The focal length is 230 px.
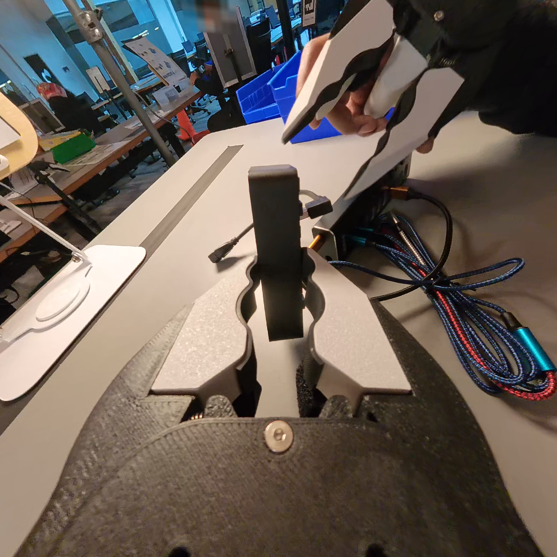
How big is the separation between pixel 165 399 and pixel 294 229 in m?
0.090

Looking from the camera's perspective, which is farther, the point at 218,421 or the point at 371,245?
the point at 371,245

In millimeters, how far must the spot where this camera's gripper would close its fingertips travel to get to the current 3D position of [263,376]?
101

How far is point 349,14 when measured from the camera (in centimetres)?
14.8

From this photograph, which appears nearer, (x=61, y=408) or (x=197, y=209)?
(x=61, y=408)

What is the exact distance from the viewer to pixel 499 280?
0.162m

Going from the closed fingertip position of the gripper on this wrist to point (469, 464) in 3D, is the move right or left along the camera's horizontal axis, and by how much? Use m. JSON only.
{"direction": "right", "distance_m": 0.040}

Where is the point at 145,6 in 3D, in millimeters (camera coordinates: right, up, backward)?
(-2804, 5746, -4937)

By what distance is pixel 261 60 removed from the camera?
73.93 inches

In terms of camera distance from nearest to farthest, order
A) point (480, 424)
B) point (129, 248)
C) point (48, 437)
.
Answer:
point (480, 424) < point (48, 437) < point (129, 248)

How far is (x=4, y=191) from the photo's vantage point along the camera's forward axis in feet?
4.773

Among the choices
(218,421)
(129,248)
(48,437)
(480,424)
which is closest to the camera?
(218,421)

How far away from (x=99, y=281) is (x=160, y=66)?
286.8cm

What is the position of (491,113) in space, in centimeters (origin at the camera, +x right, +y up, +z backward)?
(21.4, 16.5, -23.5)

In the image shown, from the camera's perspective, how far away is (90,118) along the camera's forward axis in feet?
9.926

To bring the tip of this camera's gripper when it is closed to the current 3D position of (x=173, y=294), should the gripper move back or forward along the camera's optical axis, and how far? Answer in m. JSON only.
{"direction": "forward", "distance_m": 0.129}

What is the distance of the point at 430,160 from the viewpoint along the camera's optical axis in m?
0.300

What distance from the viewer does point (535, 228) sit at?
20.0 cm

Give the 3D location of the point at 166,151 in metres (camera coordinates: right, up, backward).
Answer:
(-0.293, 0.332, -0.611)

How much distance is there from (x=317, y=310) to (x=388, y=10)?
196 millimetres

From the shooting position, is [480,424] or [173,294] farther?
[173,294]

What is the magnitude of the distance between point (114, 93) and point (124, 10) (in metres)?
2.423

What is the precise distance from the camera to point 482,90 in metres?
0.211

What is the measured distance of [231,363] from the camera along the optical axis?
70mm

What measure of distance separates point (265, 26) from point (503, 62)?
249.4 centimetres

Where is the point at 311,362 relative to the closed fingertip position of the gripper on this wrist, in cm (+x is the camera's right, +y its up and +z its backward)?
(1.0, -4.2, 8.0)

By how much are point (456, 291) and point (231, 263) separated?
0.730ft
